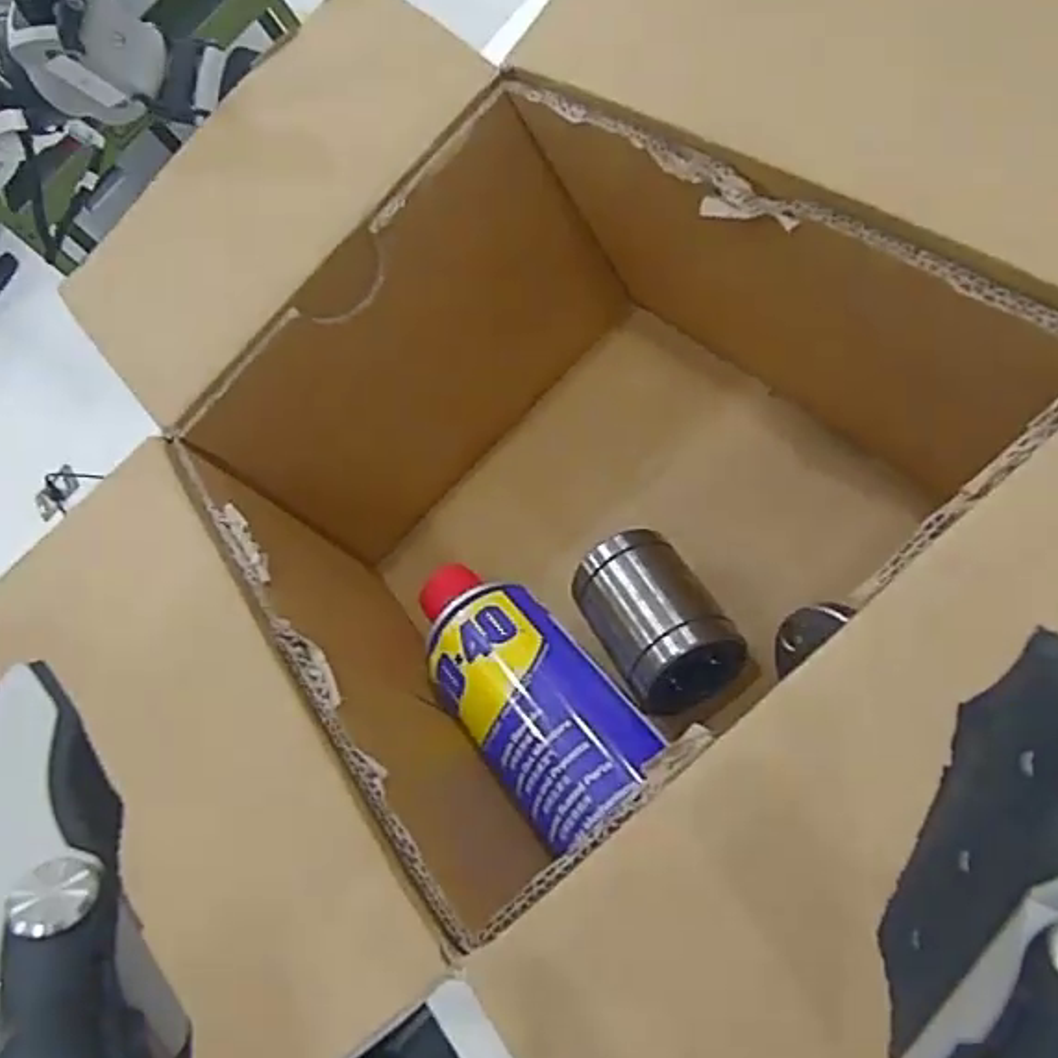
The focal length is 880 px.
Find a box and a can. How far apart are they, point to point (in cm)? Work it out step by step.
Box: pixel (759, 269), depth ≈ 34.8 cm
Can: pixel (553, 729), depth ≈ 35.8 cm
Offset in the image plane ≈ 20.3 cm
Depth offset = 35.8 - 34.8 = 1.0 cm
Straight-line distance = √(offset in the image plane² + depth offset²) = √(20.3² + 1.0²) = 20.3 cm
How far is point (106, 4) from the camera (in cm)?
42.8
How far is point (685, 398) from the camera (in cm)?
46.4
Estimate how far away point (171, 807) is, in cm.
30.8
